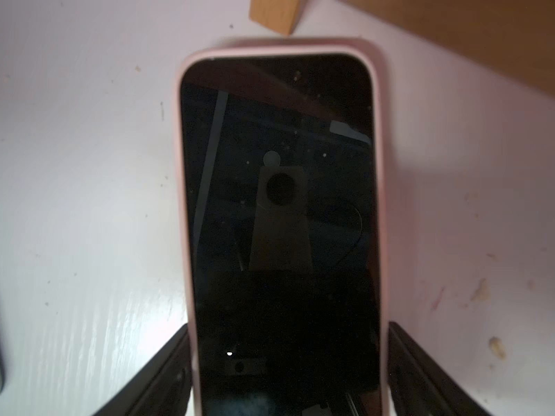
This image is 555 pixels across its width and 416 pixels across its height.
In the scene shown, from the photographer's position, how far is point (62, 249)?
115 millimetres

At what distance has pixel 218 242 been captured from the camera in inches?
3.62

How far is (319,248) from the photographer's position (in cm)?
9.0

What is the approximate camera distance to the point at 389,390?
8.9cm

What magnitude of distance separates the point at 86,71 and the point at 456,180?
0.553ft

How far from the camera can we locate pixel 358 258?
3.51 inches

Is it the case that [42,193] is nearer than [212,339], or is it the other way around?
[212,339]

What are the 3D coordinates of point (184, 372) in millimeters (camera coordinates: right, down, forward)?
(-33, 55, 86)

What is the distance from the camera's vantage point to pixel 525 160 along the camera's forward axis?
0.295ft

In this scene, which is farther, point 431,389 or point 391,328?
point 391,328

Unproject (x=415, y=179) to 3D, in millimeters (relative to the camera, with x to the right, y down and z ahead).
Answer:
(58, -11, 95)

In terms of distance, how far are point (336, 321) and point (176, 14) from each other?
138 mm

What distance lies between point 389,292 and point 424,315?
0.018m

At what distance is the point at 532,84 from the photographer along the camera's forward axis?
0.088 metres

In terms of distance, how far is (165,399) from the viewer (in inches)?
2.98

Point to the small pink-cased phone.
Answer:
(283,216)

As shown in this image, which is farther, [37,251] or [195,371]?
[37,251]

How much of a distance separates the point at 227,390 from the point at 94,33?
6.04 inches
